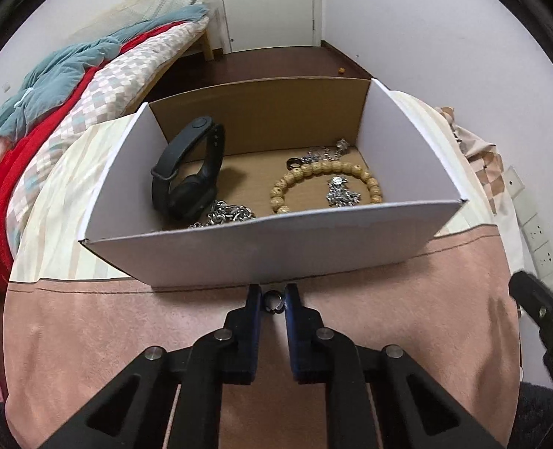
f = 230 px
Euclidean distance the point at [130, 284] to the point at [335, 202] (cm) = 16
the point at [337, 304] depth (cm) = 13
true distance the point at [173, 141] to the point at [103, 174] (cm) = 5
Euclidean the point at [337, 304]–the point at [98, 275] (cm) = 18
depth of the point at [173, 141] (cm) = 13
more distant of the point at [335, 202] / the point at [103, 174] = point at [335, 202]
